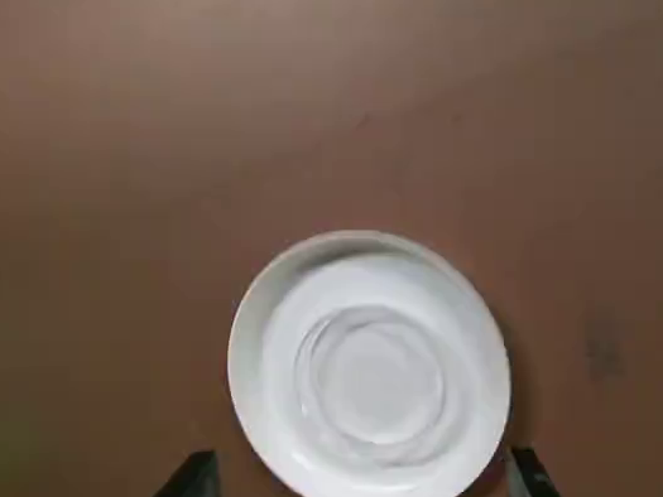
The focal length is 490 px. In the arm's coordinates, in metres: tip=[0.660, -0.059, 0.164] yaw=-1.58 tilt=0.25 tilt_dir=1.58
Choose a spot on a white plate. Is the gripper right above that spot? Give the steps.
White plate: pixel (369, 374)
Going straight down, the gripper lands at: (442, 340)
Gap right in the image ≈ -0.049 m
Gap up in the image ≈ -0.025 m
Image right, in the arm's axes = (cos(yaw), sin(yaw)) = (cos(-1.58), sin(-1.58)) = (-0.009, -1.000)
Image up, in the arm's axes = (-sin(yaw), cos(yaw)) = (1.000, -0.009)
Move = gap right · image right + gap up · image up = -0.049 · (-0.009, -1.000) + (-0.025) · (1.000, -0.009) = (-0.025, 0.049) m
New position = tip + move = (0.660, -0.059) + (-0.025, 0.049) = (0.635, -0.010) m
Length of the move = √((-0.025)² + 0.049²) = 0.055 m
Lined up (within 0.02 m)? 0.055 ≥ 0.02, so no
